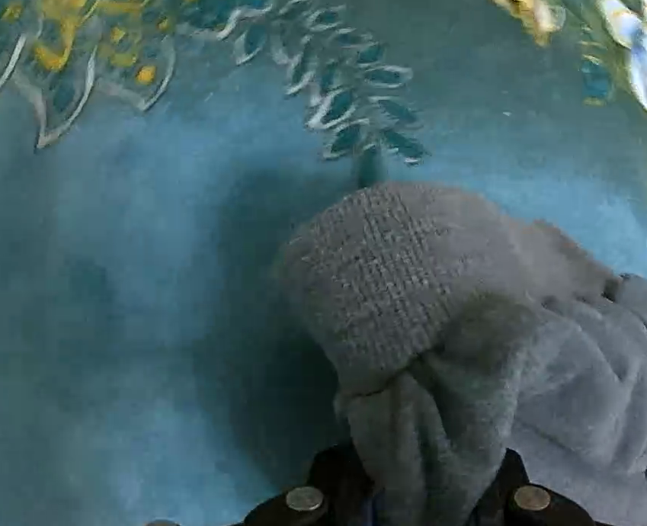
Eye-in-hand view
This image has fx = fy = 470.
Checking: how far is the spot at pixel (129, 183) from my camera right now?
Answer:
15.0 cm or so.
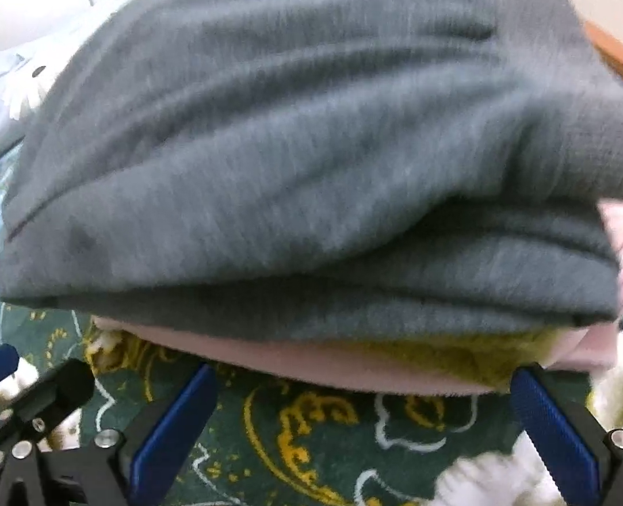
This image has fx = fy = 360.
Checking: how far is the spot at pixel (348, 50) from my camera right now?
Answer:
8.9 cm or so.
